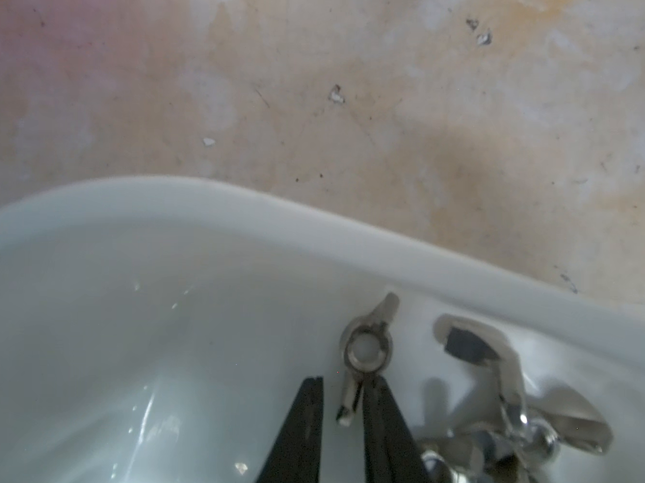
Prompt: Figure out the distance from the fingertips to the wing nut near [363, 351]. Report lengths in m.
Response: 0.012 metres

